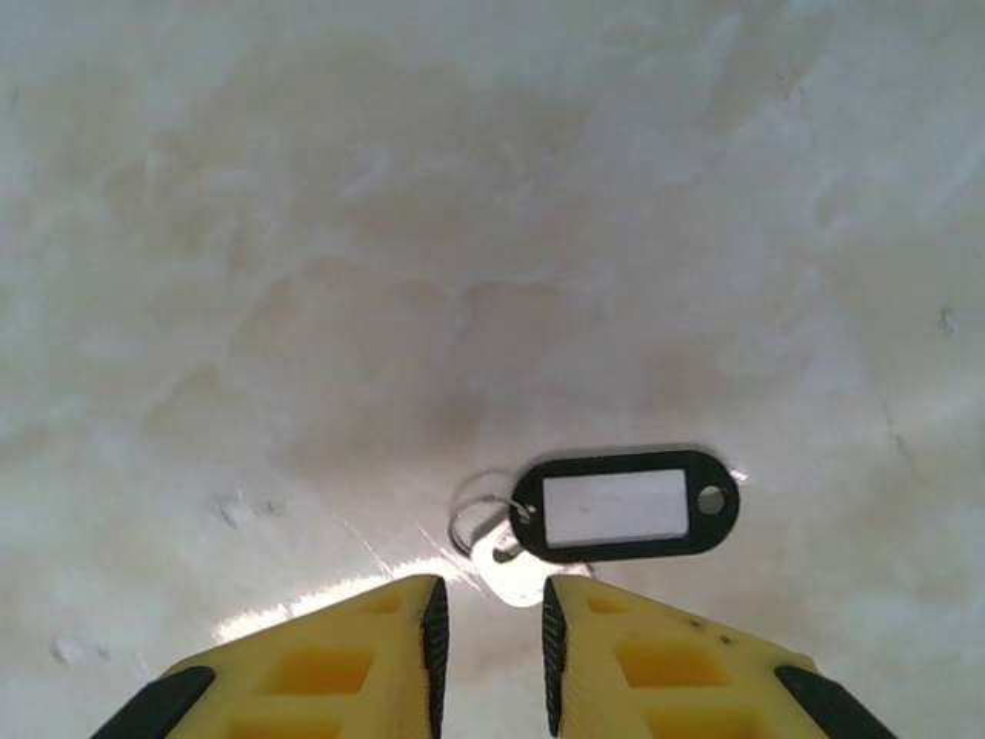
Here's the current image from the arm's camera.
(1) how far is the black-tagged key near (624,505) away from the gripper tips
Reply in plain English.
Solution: The Euclidean distance from the gripper fingertips to the black-tagged key near (624,505) is 4.5 centimetres.
